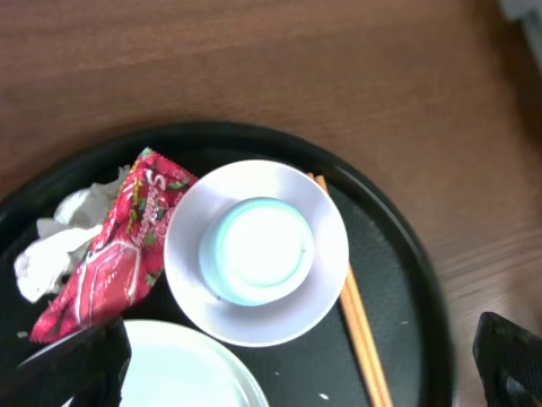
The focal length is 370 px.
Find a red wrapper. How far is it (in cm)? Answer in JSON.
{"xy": [114, 277], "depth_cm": 24.3}
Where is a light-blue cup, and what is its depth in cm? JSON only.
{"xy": [256, 243], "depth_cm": 19.7}
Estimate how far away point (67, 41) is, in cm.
28.3
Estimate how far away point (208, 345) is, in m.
0.259
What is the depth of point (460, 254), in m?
0.335
